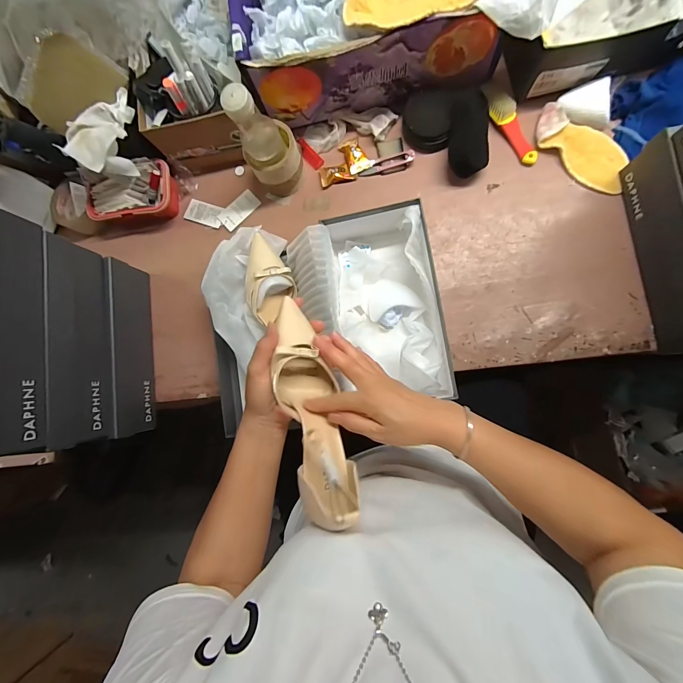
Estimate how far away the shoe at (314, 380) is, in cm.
35.1
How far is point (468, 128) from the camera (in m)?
0.51
